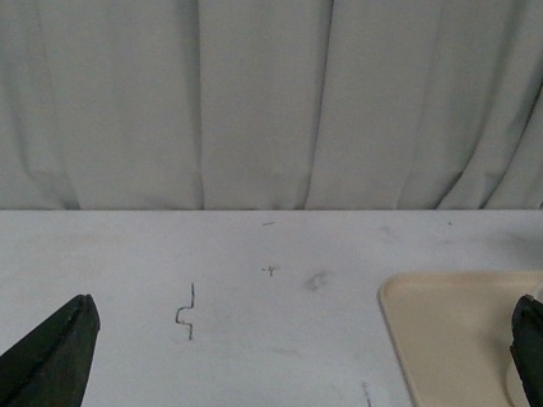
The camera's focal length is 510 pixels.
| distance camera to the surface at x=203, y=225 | 57.3 centimetres |
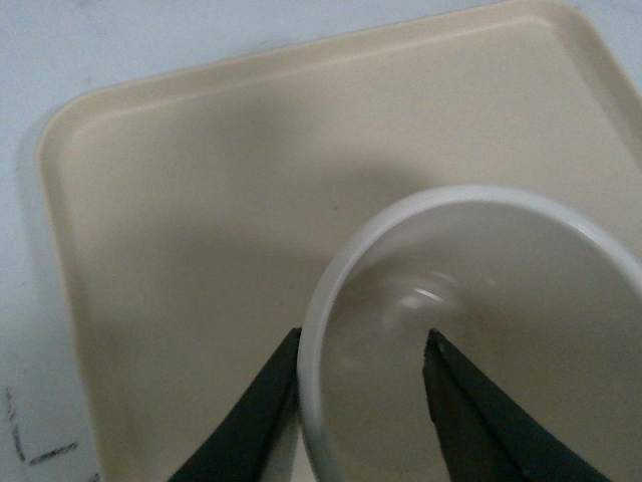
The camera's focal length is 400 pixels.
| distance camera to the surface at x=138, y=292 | 16.8 centimetres |
